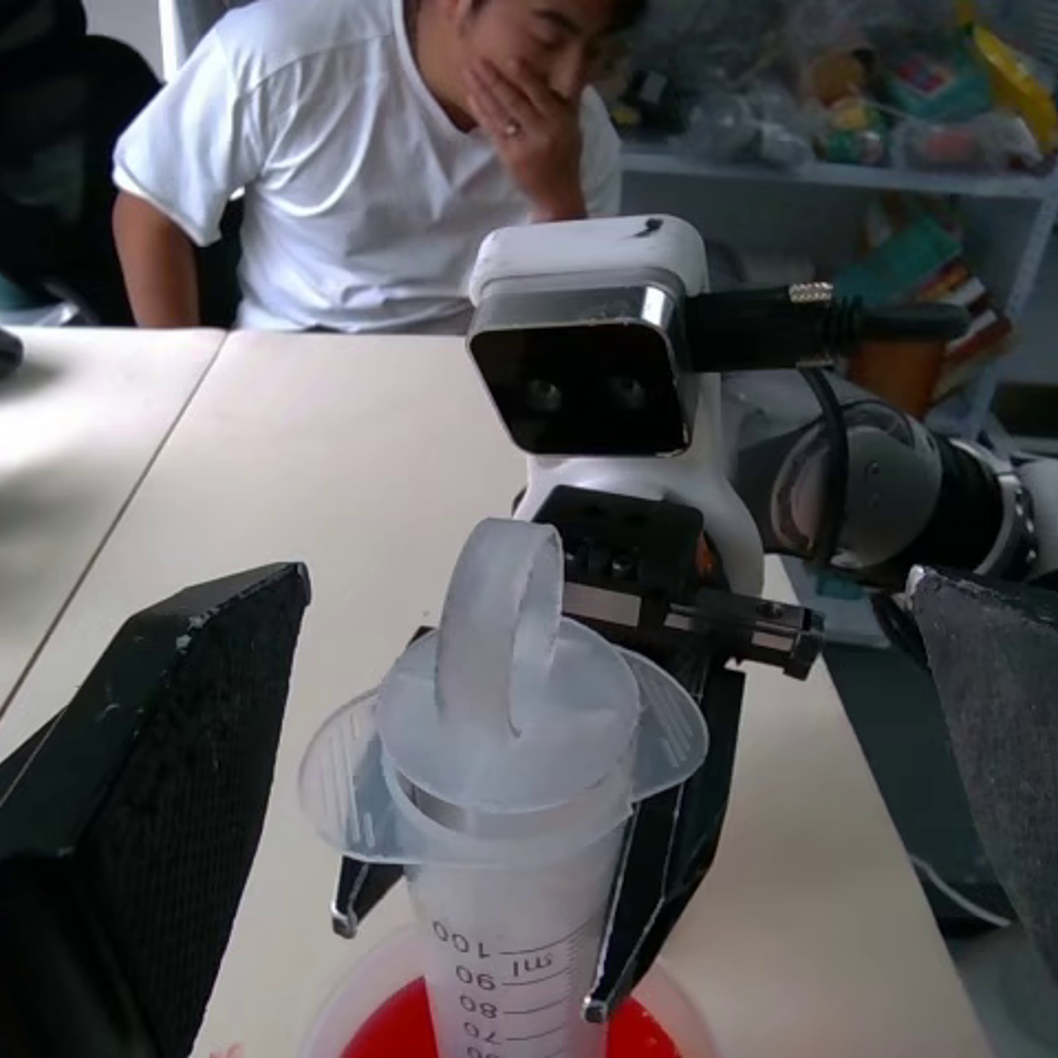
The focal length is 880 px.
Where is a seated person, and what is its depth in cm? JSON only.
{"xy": [395, 155], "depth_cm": 91.2}
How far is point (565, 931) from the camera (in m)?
0.128
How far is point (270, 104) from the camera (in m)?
0.877
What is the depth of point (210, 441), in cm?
56.5
